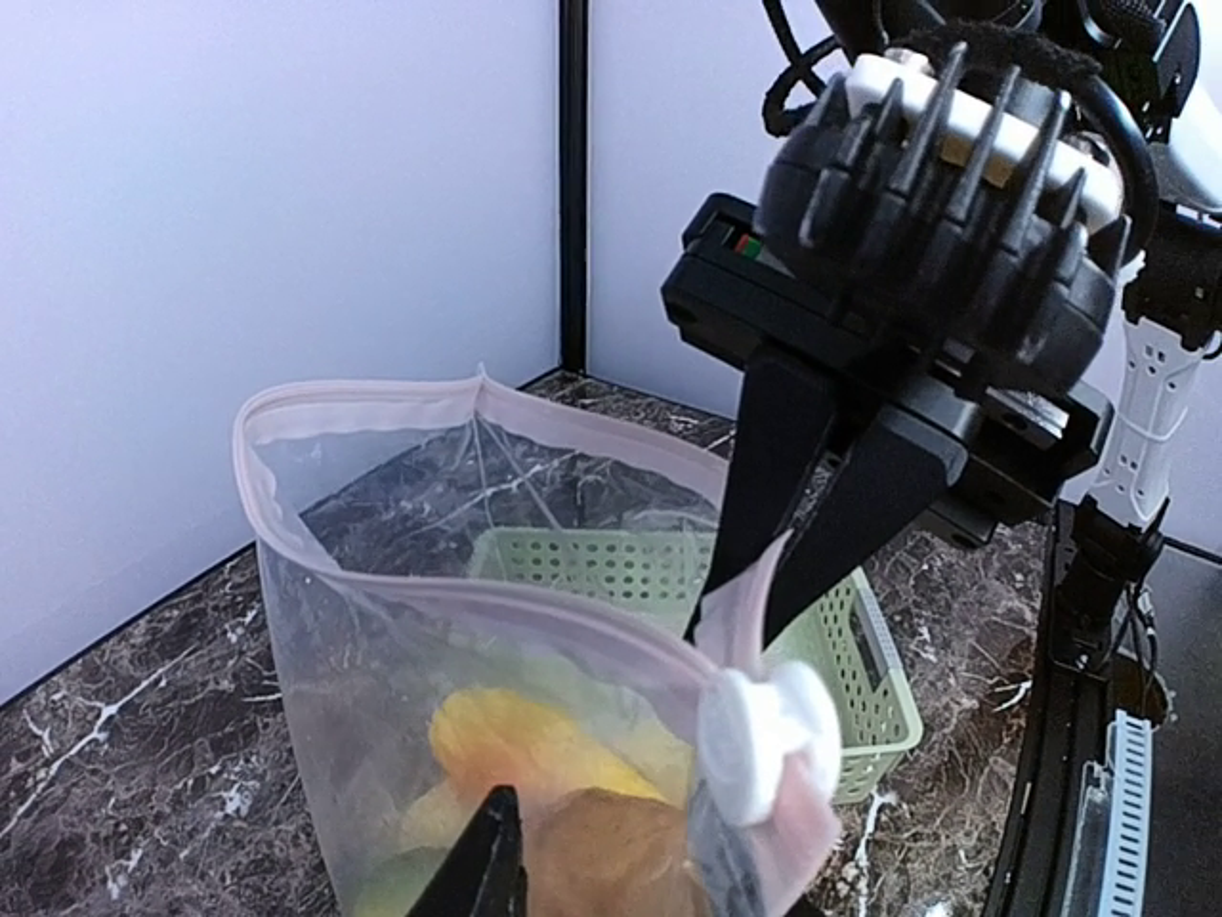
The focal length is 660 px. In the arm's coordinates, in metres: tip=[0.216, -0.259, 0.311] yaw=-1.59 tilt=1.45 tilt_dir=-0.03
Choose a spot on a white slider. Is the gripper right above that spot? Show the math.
White slider: at (768, 736)
Where the gripper would land: below the picture
Gap right in the picture ≈ 0.018 m
Gap up in the picture ≈ -0.008 m, after correcting for the viewing angle (in raw pixels, the point is above the landing spot)
Picture right, in the arm's axes = (cos(yaw), sin(yaw)) = (cos(-1.59), sin(-1.59)) = (-0.019, -1.000)
Picture up, in the arm's axes = (-sin(yaw), cos(yaw)) = (1.000, -0.019)
Move = gap right · picture right + gap up · picture up = 0.018 · (-0.019, -1.000) + (-0.008) · (1.000, -0.019) = (-0.008, -0.018) m
Goal = tip + move = (0.216, -0.259) + (-0.008, -0.018) = (0.208, -0.277) m
Distance to move = √((-0.008)² + (-0.018)²) = 0.01970 m
Lined up (within 0.02 m)? 0.01970 < 0.02, so yes
